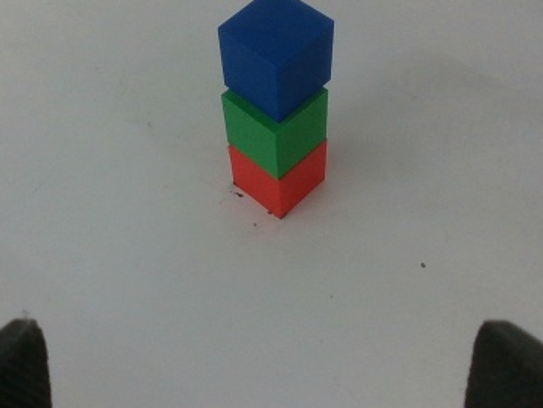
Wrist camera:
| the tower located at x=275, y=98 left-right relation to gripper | right |
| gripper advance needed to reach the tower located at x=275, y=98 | 29.8cm |
